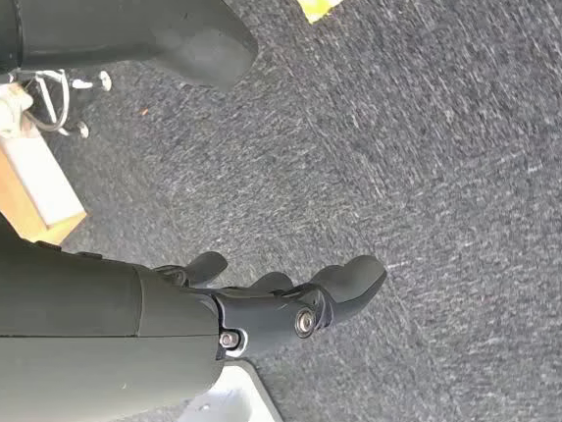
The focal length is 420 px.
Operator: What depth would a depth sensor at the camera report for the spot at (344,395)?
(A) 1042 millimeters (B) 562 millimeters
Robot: (B) 562 millimeters
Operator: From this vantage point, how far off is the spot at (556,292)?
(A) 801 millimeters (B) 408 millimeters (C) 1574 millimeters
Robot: (B) 408 millimeters
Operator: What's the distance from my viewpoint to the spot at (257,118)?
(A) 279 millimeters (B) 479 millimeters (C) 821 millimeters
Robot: (B) 479 millimeters
